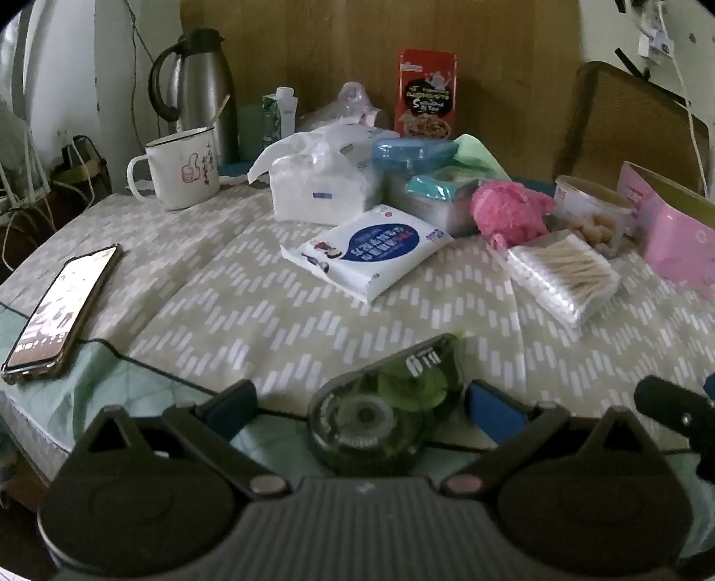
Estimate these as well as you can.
range to pixel [508, 44]	0.373 m.
farther object (pixel [436, 216] | pixel [351, 469])	Pixel [436, 216].
depth reading for pixel [107, 314]	0.168 m.
pixel [351, 359] vs pixel [216, 85] nearer	Pixel [351, 359].
depth at pixel [508, 52]	0.382 m.
measured distance pixel [107, 314] to pixel [508, 44]	0.614 m.
